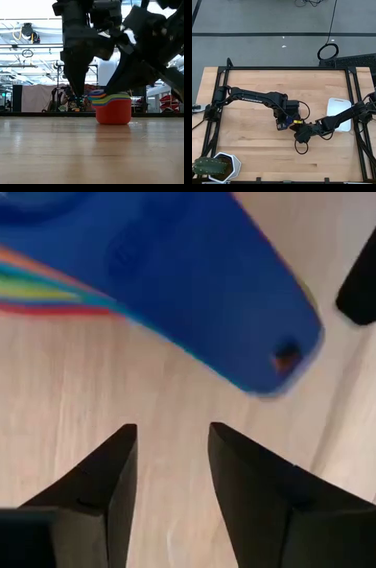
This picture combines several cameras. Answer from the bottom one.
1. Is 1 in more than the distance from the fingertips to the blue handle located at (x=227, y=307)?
Nope.
